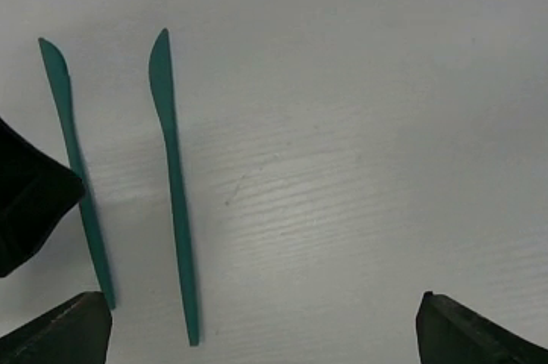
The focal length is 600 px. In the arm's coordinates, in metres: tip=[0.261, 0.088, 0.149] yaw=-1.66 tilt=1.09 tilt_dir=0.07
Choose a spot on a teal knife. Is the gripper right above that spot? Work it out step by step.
Teal knife: pixel (161, 62)
Where the gripper would land: (358, 327)
Error right in the picture ≈ -0.109 m
Error up in the picture ≈ 0.157 m
Picture right, in the arm's axes = (cos(yaw), sin(yaw)) = (cos(-1.66), sin(-1.66)) = (-0.089, -0.996)
Picture up, in the arm's axes = (-sin(yaw), cos(yaw)) = (0.996, -0.089)
Move = error right · picture right + error up · picture up = -0.109 · (-0.089, -0.996) + 0.157 · (0.996, -0.089) = (0.166, 0.095) m
New position = tip + move = (0.261, 0.088) + (0.166, 0.095) = (0.427, 0.183) m
Length of the move = √(0.166² + 0.095²) = 0.191 m
Lined up (within 0.02 m)? 0.191 ≥ 0.02, so no
